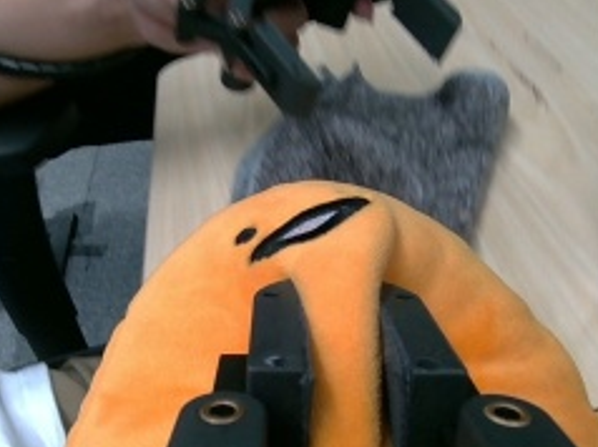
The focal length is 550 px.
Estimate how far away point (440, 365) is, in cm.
7.7
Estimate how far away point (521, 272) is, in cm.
26.4
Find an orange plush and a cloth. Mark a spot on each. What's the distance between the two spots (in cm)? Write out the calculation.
Orange plush: pixel (320, 234), depth ≈ 11.6 cm
Cloth: pixel (403, 144), depth ≈ 30.2 cm
Offset across the image ≈ 9.0 cm
Depth offset = 30.2 − 11.6 = 18.6 cm
Straight-line distance = √(offset across the image² + depth offset²) = √(9.0² + 18.6²) = 20.7 cm
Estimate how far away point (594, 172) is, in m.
0.296
